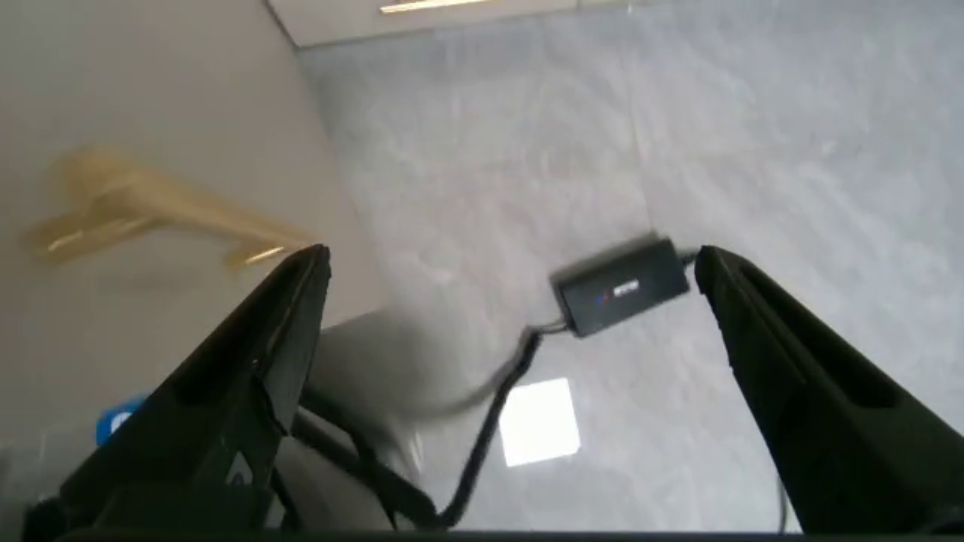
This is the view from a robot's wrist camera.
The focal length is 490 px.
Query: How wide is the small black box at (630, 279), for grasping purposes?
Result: 10 cm
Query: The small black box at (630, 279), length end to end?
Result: 20 cm
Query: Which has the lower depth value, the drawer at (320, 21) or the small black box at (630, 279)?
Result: the drawer
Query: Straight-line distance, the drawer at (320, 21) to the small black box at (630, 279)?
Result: 57 cm
